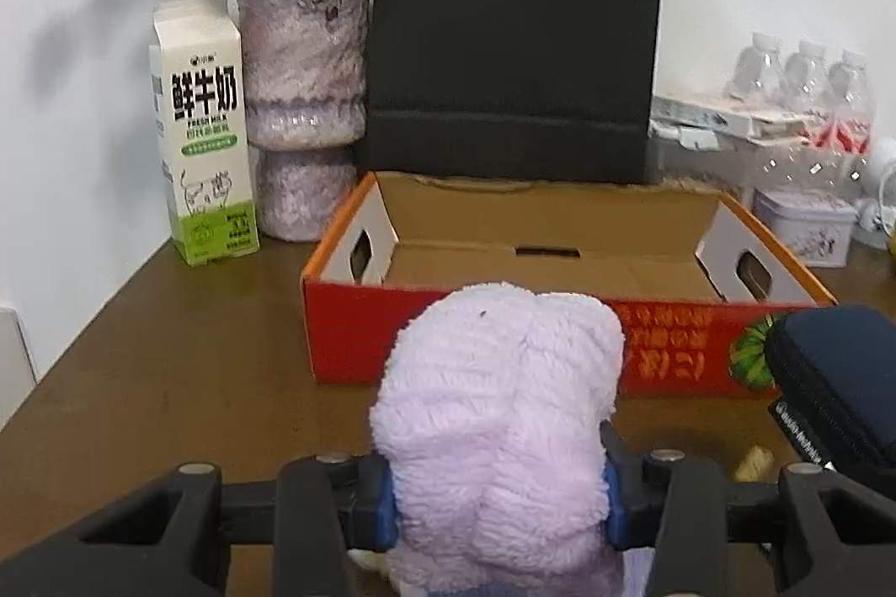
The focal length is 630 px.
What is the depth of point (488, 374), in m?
0.125
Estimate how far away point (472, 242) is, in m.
0.574
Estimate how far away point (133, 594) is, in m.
0.055
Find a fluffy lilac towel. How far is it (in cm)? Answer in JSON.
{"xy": [498, 430], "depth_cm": 11.5}
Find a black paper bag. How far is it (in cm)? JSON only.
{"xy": [514, 43], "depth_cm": 51.9}
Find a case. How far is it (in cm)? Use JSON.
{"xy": [877, 388], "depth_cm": 17.3}
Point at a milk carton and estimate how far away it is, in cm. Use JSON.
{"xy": [207, 135], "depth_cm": 48.5}
